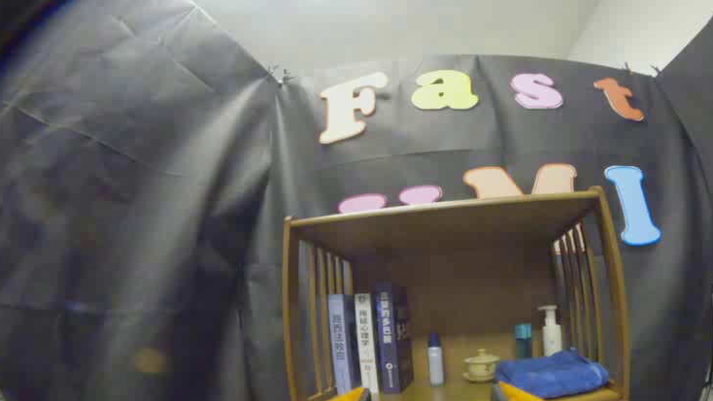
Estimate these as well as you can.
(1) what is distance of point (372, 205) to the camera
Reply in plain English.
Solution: Approximately 101.9 cm.
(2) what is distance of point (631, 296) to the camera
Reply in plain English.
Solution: Roughly 62.5 cm.
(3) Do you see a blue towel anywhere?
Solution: Yes
